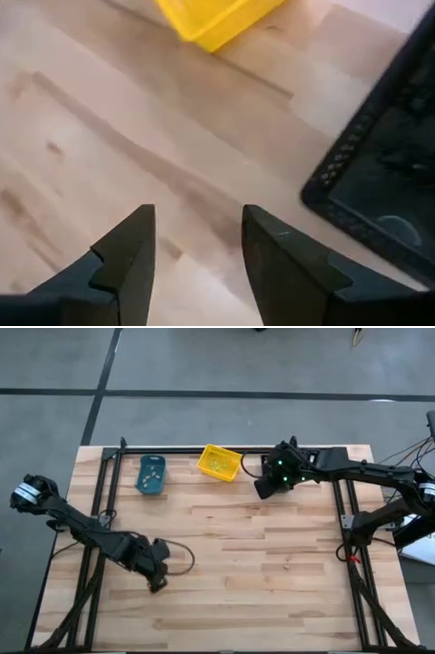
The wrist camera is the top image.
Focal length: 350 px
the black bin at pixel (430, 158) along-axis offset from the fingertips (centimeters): 11.4
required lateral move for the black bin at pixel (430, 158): right
